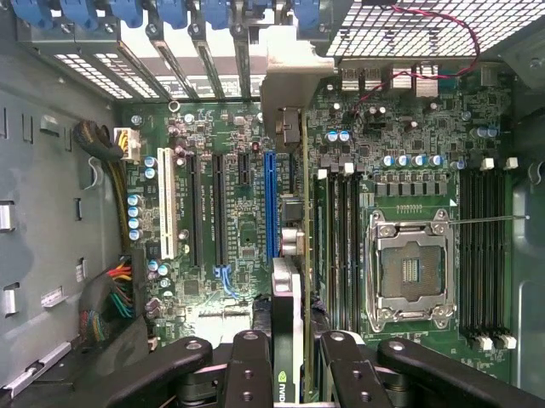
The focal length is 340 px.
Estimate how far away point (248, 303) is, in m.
0.28
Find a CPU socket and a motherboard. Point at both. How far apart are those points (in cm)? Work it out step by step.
CPU socket: pixel (410, 280), depth ≈ 28.0 cm
Motherboard: pixel (402, 167), depth ≈ 27.7 cm
Gap in the image plane ≈ 9.5 cm
Depth gap = 28.0 - 27.7 = 0.3 cm
Total distance = √(gap in the image plane² + depth gap²) = √(9.5² + 0.3²) = 9.5 cm
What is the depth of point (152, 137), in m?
0.27
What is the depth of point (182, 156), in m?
0.27
